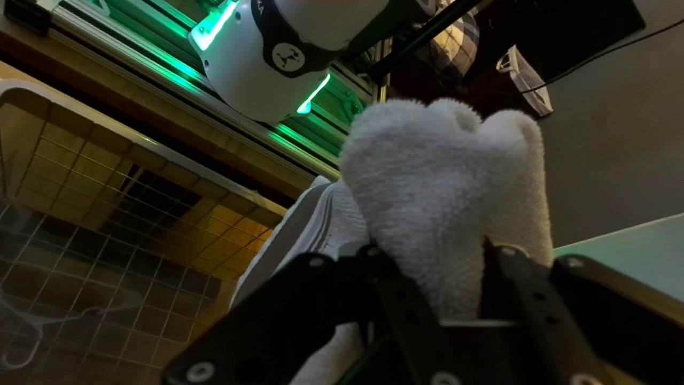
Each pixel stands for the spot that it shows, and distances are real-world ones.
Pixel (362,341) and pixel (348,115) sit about 60.7 cm from each other.
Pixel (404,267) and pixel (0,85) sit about 37.1 cm from each other.
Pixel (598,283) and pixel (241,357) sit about 9.7 cm from each other.
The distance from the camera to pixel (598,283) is 10.9 cm.
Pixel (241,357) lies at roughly 8.3 cm from the camera.
